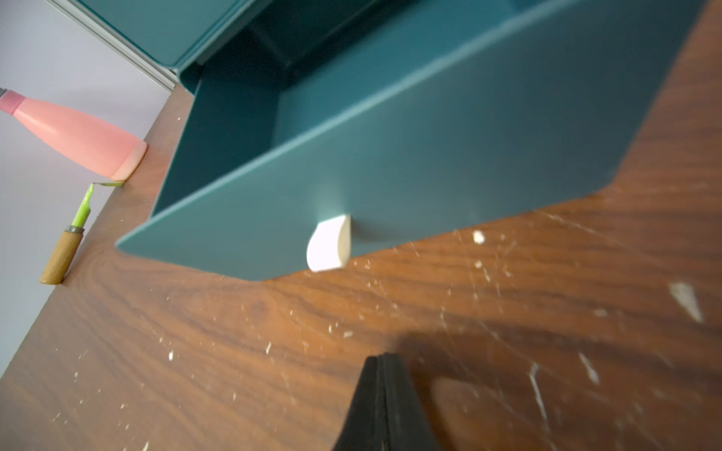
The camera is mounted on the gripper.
- How far off is point 87,233 from whoever took this picture in centimeters? Round it.
- about 44 cm
- How far off is point 423,230 from whoever took this picture in centimeters? Round it.
- about 11 cm
- How far off is point 519,295 from whoever took this picture in centimeters? Round it.
- about 9 cm
- How far off is point 625,228 from whoever took this picture in centimeters? Round it.
- about 8 cm
- How far off is point 231,380 from whoever took this picture in centimeters? Round it.
- about 14 cm
- How far off is point 283,237 from whoever took this picture in centimeters? Round it.
- about 11 cm
- is the camera less than 15 cm away from point 442,363
- yes
